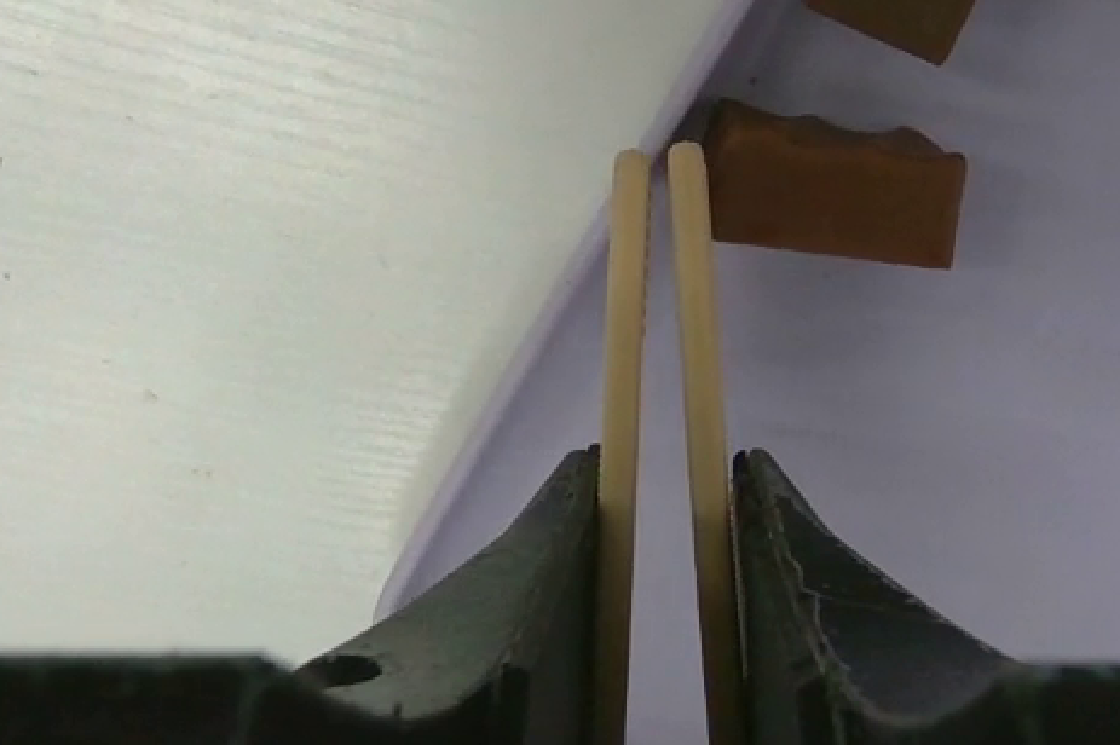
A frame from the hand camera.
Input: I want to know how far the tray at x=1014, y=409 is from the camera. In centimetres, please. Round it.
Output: The distance from the camera to the tray at x=1014, y=409 is 18 centimeters.
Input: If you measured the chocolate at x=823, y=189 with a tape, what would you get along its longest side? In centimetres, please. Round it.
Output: A ruler laid along the chocolate at x=823, y=189 would read about 3 centimeters.
